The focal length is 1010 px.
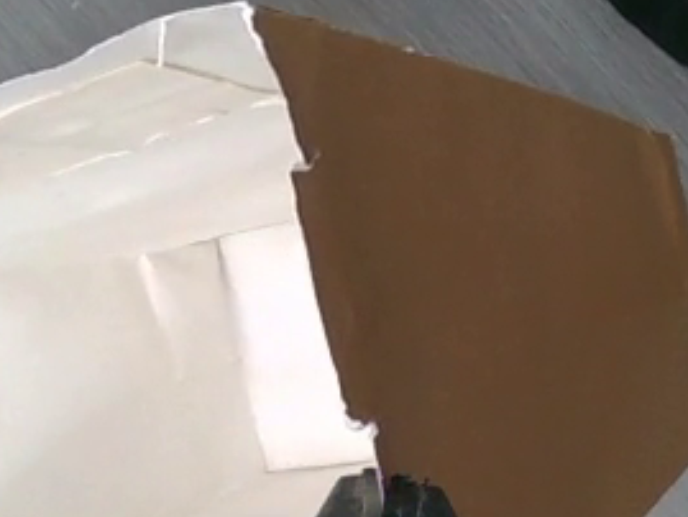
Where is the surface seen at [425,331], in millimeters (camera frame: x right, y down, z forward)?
(14, 12, 166)

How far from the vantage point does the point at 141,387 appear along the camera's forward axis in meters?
0.35

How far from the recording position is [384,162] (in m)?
0.17

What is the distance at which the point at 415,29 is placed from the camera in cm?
46.6

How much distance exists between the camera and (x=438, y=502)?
0.13 metres

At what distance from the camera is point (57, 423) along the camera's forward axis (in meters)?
0.33

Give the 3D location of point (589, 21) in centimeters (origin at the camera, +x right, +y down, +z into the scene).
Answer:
(11.0, -10.4, 45.4)

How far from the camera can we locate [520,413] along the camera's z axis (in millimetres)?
196

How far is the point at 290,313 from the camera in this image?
355 mm

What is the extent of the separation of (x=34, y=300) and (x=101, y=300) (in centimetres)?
2.2

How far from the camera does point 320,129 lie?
0.494ft

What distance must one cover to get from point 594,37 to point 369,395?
13.63 inches

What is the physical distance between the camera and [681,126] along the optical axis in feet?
1.46

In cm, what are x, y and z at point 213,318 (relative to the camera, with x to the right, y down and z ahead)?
(-4.6, 2.2, 35.8)
